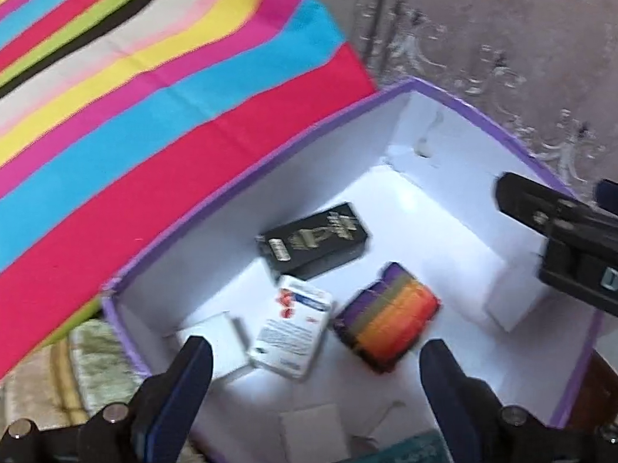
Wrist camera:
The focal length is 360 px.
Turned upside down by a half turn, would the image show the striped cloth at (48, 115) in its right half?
yes
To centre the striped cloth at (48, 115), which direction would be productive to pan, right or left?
left
